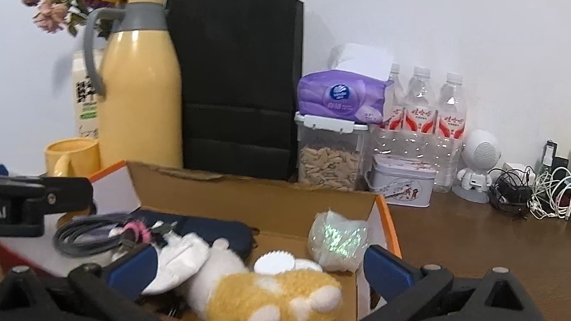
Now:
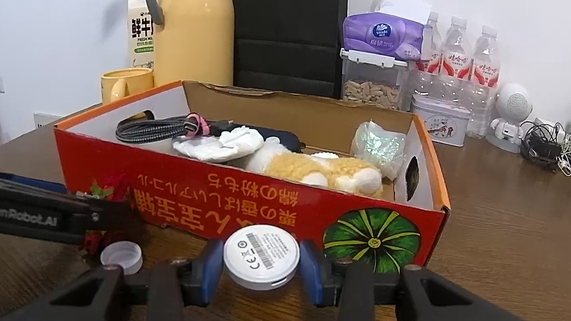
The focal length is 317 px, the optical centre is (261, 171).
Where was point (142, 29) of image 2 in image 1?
[87, 93]
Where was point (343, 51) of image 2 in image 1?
[298, 116]
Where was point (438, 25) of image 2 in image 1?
[400, 77]
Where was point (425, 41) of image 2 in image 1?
[387, 101]
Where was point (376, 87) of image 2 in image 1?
[334, 154]
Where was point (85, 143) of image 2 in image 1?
[19, 262]
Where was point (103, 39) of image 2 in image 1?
[54, 95]
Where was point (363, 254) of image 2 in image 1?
out of view
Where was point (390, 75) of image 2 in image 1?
[349, 138]
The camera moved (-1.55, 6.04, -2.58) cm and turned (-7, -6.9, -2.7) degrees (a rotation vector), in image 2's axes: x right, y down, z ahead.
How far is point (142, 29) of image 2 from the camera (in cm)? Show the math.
In image 1: (87, 93)
Lens distortion: too large to triangulate
Depth by eye ≈ 55.8 cm
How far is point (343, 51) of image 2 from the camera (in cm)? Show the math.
In image 1: (298, 116)
Lens distortion: too large to triangulate
Depth by eye ≈ 49.2 cm
